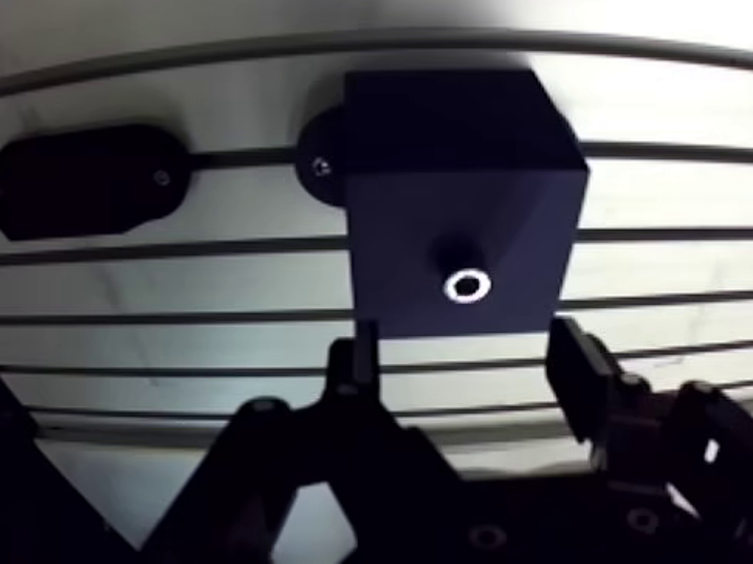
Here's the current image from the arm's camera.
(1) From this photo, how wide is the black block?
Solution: 7.4 cm.
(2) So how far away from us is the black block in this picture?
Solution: 17.2 cm.
